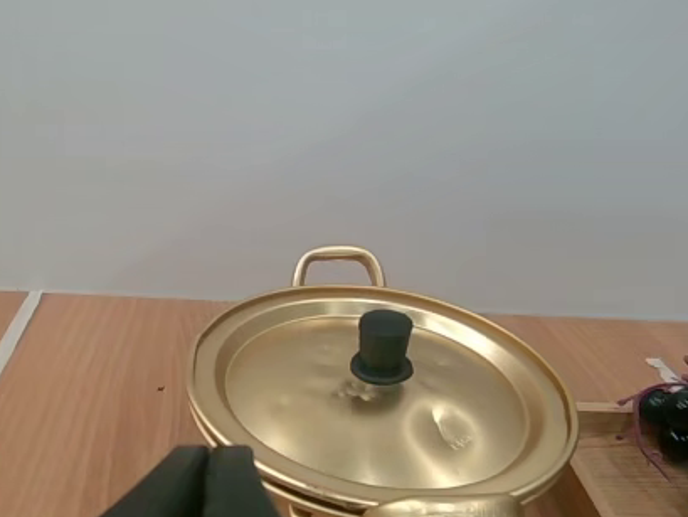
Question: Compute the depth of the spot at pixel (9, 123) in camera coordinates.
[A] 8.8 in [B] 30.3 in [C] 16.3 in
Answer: C

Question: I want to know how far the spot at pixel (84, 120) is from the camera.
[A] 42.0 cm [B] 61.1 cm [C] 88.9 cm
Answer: A

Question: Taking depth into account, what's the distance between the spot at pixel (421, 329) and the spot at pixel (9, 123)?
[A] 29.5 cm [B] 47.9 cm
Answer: A

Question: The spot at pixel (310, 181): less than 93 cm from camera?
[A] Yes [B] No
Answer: A

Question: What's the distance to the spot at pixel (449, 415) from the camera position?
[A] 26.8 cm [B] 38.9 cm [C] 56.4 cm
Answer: A

